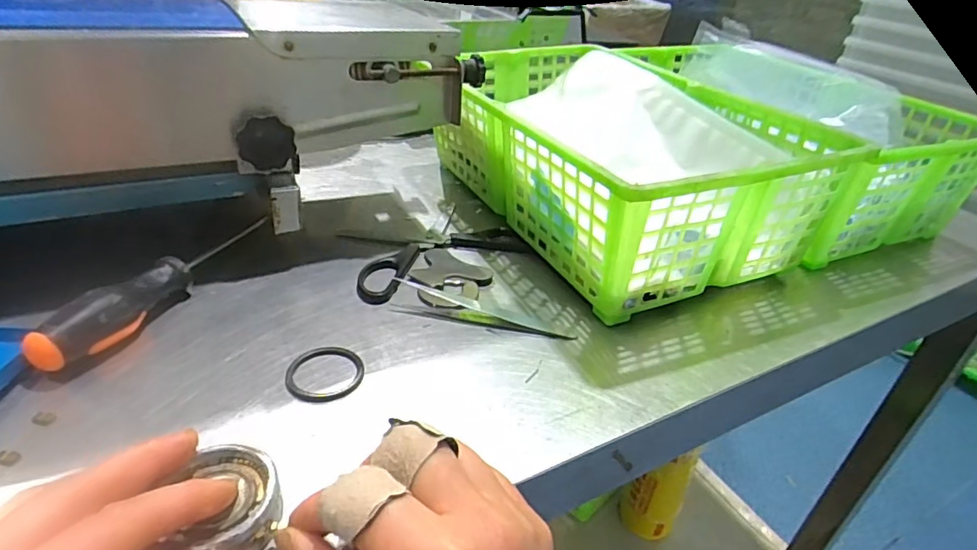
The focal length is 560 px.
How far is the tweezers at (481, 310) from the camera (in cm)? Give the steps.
Opposite edges: (393, 278), (575, 338)
Actual span across the view ≈ 12.6 cm
Span in pixels = √((575 − 393)² + (338 − 278)²) = 192 px
Depth = focal length × actual span / span in pixels = 560 × 12.6 / 192 = 36.8 cm
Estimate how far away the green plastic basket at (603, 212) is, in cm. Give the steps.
Opposite edges: (435, 128), (799, 257)
Actual span across the view ≈ 33.9 cm
Span in pixels = √((799 − 435)² + (257 − 128)²) = 386 px
Depth = focal length × actual span / span in pixels = 560 × 33.9 / 386 = 49.2 cm
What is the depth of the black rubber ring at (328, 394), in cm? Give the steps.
Opposite edges: (284, 375), (364, 375)
Actual span across the view ≈ 4.5 cm
Span in pixels = 364 − 284 = 80 px
Depth = focal length × actual span / span in pixels = 560 × 4.5 / 80 = 31.5 cm
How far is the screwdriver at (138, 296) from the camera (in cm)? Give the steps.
Opposite edges: (21, 344), (265, 222)
Actual span across the view ≈ 16.9 cm
Span in pixels = √((265 − 21)² + (344 − 222)²) = 273 px
Depth = focal length × actual span / span in pixels = 560 × 16.9 / 273 = 34.7 cm
